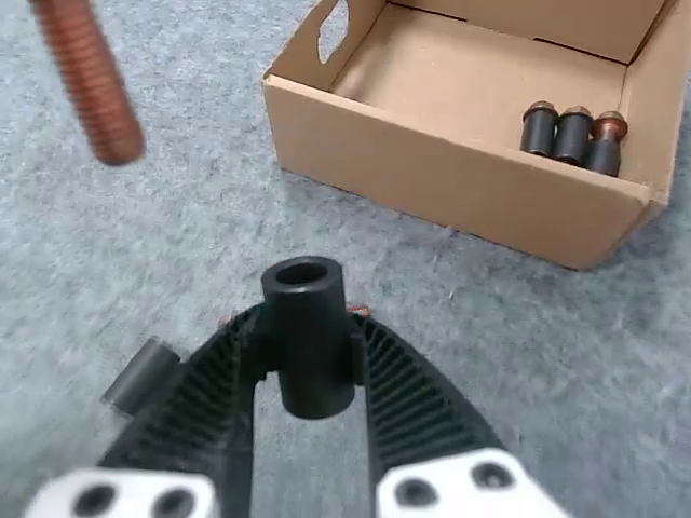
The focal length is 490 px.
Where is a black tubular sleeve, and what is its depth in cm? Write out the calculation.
Position in the image: (308, 340)
Endpoints: (291, 259), (325, 417)
Apparent size = √((325 - 291)² + (417 - 259)²) = 162 px
True size ≈ 4.1 cm
Depth = focal length × true size / apparent size = 490 × 4.1 / 162 = 12.4 cm
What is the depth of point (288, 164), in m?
0.285
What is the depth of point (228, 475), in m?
0.082
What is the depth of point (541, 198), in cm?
21.7
